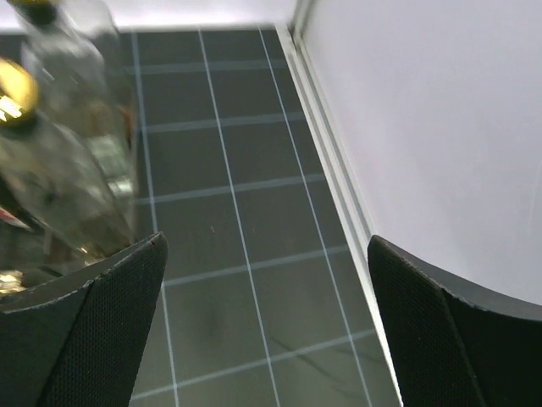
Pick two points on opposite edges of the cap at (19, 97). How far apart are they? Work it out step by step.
True size ≈ 3.1 cm
Edge pixels: (19, 66), (19, 124)
Size in the image = 124 − 66 = 58 px
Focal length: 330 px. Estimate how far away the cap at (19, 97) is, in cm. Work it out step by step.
Depth = focal length × true size ÷ size in the image = 330 × 3.1 ÷ 58 = 17.6 cm
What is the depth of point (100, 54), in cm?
29.9
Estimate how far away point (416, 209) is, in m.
0.409
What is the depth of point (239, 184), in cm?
45.4
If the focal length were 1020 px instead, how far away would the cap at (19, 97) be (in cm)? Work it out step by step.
Depth = focal length × true size ÷ size in the image = 1020 × 3.1 ÷ 58 = 54.5 cm
